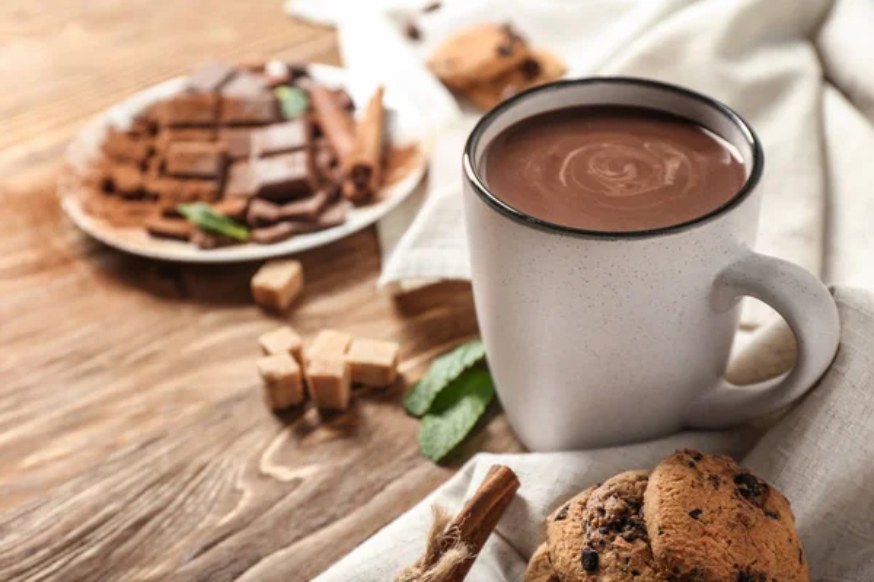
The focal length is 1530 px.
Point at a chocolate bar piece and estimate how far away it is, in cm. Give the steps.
Pixel: (182, 189)
Opposite edges: (146, 186), (217, 191)
Size in pixels = √((217 − 146)² + (191 − 186)²) = 71 px
Physical size ≈ 3.5 cm
Depth = focal length × physical size / size in pixels = 1530 × 3.5 / 71 = 75.4 cm
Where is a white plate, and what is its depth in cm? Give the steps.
Pixel: (239, 252)
Opposite edges: (61, 200), (426, 159)
Size in pixels = √((426 − 61)² + (200 − 159)²) = 367 px
Physical size ≈ 17.6 cm
Depth = focal length × physical size / size in pixels = 1530 × 17.6 / 367 = 73.4 cm
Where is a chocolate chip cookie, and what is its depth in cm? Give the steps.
Pixel: (478, 54)
Opposite edges: (428, 67), (523, 41)
Size in pixels = √((523 − 428)² + (67 − 41)²) = 98 px
Physical size ≈ 5.1 cm
Depth = focal length × physical size / size in pixels = 1530 × 5.1 / 98 = 79.6 cm
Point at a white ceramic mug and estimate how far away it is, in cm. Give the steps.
Pixel: (630, 296)
Opposite edges: (466, 202), (801, 395)
Size in pixels = √((801 − 466)² + (395 − 202)²) = 387 px
Physical size ≈ 14.1 cm
Depth = focal length × physical size / size in pixels = 1530 × 14.1 / 387 = 55.7 cm
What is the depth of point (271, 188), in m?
0.729
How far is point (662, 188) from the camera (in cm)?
56.5
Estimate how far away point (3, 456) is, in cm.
61.8
